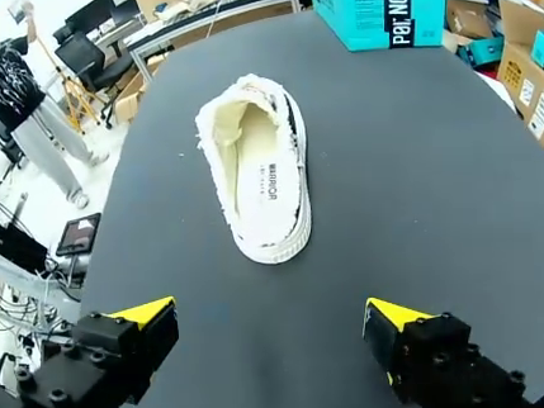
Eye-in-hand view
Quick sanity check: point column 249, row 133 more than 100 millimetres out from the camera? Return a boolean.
true
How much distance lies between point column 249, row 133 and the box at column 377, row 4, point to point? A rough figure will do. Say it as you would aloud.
three hundred fifty-four millimetres
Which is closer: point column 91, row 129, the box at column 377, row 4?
the box at column 377, row 4
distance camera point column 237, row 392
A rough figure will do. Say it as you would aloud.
one hundred eighty-nine millimetres
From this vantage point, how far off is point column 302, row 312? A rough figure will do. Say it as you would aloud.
two hundred twenty millimetres
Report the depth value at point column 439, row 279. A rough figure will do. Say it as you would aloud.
two hundred two millimetres
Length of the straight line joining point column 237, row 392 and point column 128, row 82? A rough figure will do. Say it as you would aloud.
two thousand seven hundred two millimetres
